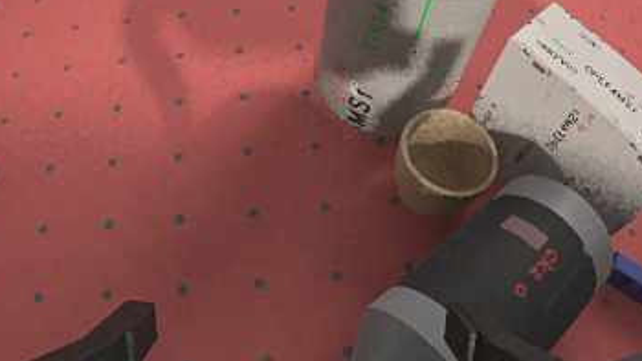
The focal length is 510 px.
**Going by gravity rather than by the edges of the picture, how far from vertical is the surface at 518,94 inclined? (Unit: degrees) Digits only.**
0

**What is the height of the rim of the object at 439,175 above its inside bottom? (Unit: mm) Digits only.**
32

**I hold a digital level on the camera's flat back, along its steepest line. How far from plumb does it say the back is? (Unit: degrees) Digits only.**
61

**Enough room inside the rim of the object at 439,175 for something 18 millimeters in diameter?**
Yes

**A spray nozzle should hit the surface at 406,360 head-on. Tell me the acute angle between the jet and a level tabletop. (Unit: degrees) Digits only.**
50

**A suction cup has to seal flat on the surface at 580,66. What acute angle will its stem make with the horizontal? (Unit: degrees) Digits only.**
90

